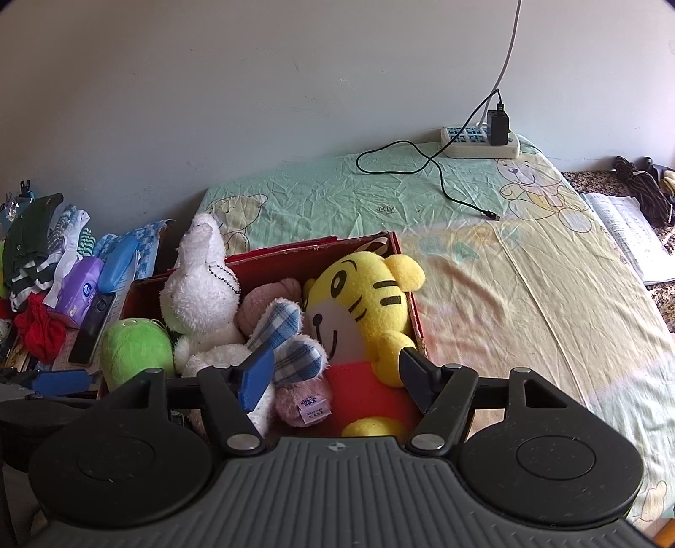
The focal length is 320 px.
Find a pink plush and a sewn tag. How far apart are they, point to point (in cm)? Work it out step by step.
Pink plush: pixel (254, 305), depth ≈ 28.2 cm
Sewn tag: pixel (312, 408), depth ≈ 20.2 cm
Gap in the image plane ≈ 8.7 cm
Depth gap = 28.2 - 20.2 = 8.0 cm
Distance = sqrt(gap in the image plane^2 + depth gap^2) = sqrt(8.7^2 + 8.0^2) = 11.8 cm
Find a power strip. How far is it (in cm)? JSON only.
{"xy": [472, 143], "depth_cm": 55.5}
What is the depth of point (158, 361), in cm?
22.8
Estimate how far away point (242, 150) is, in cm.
63.1
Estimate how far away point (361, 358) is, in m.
0.22
